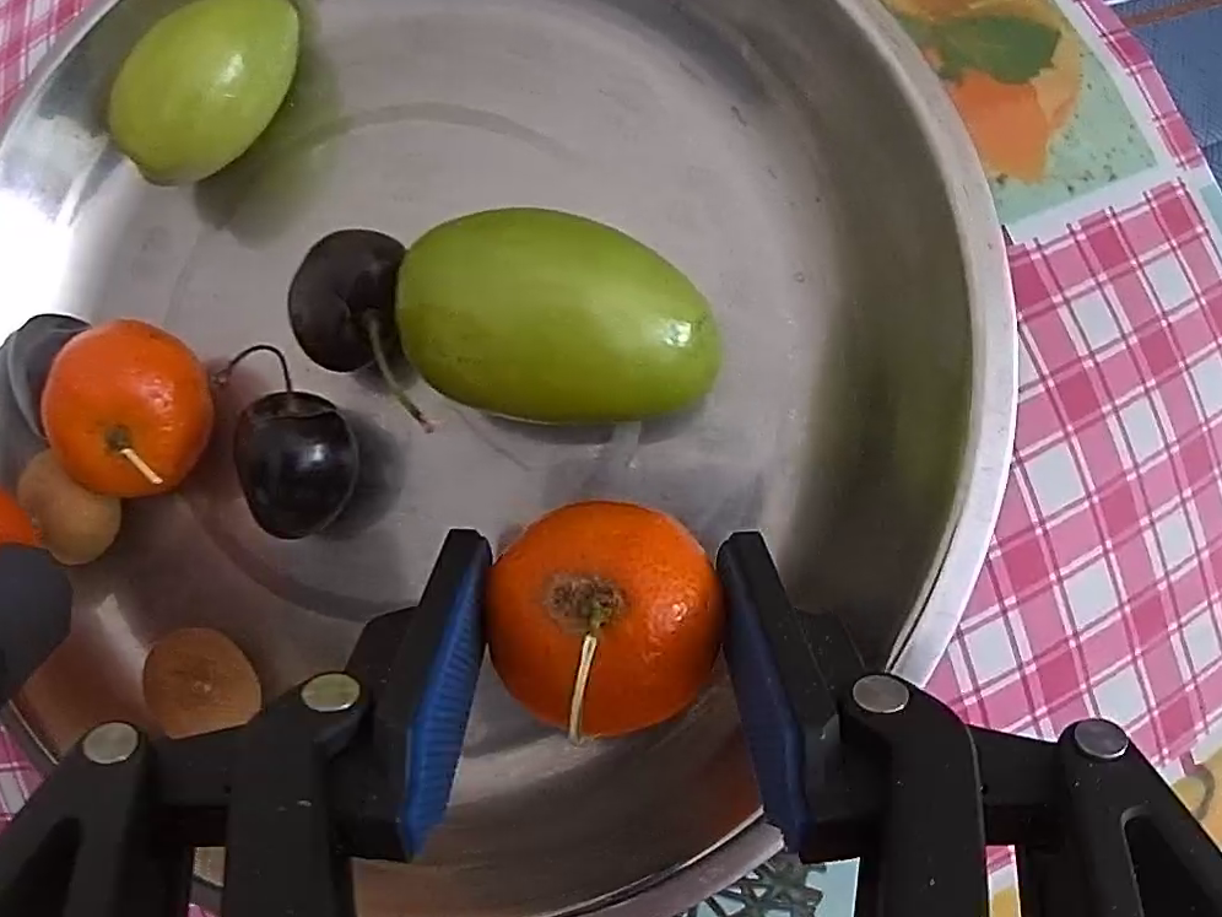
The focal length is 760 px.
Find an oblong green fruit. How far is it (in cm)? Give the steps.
Pixel: (536, 314)
Edges: (395, 307), (717, 325)
Size in pixels = √((717 − 395)² + (325 − 307)²) = 323 px
Real size ≈ 5.3 cm
Distance from the camera = focal length × real size / size in pixels = 760 × 5.3 / 323 = 12.5 cm
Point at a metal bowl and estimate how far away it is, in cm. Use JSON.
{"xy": [536, 21], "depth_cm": 16.4}
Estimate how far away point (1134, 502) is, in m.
0.13
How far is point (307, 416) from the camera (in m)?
0.13
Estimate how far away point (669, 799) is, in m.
0.11
